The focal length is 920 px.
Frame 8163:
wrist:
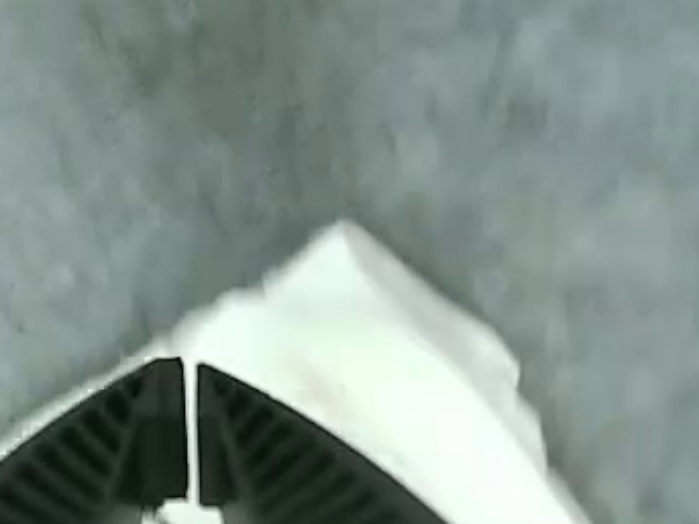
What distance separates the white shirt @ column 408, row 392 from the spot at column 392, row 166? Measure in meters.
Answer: 0.053 m
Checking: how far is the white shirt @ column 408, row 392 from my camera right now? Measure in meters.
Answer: 0.194 m
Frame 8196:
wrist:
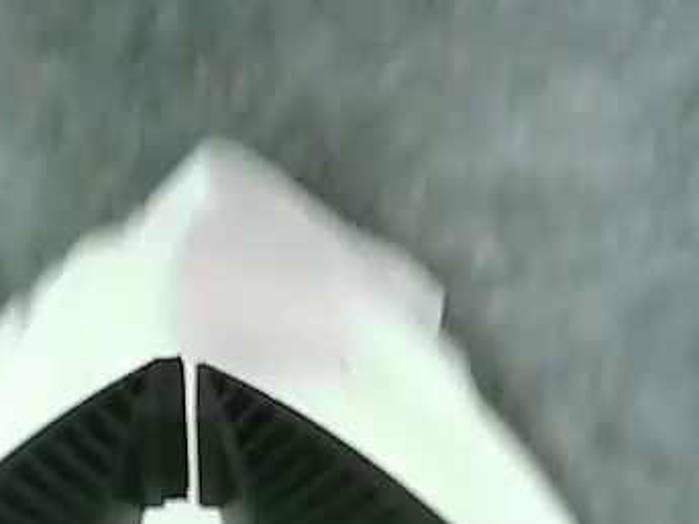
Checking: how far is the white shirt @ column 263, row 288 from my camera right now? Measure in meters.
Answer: 0.169 m
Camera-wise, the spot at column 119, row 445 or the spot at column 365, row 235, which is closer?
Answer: the spot at column 119, row 445
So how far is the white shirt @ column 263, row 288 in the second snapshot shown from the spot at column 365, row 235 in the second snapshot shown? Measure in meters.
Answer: 0.022 m
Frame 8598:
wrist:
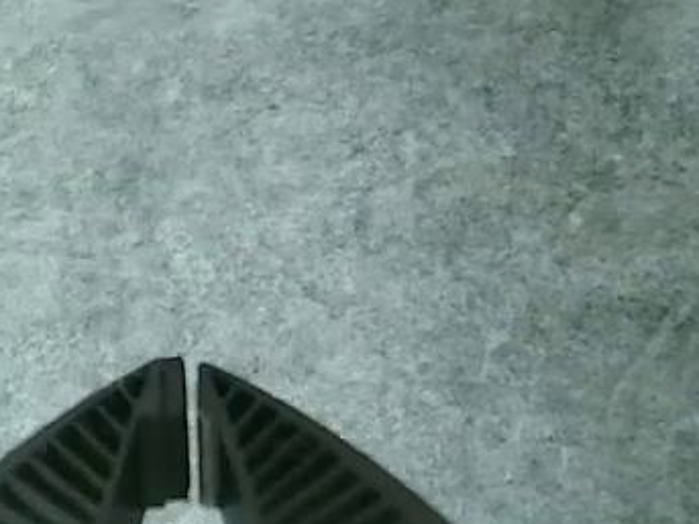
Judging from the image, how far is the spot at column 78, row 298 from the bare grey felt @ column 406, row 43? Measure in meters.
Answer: 0.115 m
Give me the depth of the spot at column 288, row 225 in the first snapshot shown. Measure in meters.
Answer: 0.214 m
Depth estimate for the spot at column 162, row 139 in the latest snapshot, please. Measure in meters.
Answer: 0.247 m
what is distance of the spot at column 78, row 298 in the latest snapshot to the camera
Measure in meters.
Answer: 0.253 m
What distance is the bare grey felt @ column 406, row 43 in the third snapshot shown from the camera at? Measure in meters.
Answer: 0.247 m
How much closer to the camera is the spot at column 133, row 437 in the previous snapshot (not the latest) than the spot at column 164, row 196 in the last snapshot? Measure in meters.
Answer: 0.136 m
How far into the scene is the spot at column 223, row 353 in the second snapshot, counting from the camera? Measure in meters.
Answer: 0.170 m
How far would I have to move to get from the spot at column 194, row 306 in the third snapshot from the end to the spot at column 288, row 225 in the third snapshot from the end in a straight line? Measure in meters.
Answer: 0.029 m
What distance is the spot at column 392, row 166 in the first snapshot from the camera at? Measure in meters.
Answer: 0.215 m
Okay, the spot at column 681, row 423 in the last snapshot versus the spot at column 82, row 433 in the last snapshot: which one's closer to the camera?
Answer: the spot at column 82, row 433 in the last snapshot
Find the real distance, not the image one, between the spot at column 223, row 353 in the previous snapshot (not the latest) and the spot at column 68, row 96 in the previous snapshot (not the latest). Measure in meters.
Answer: 0.057 m
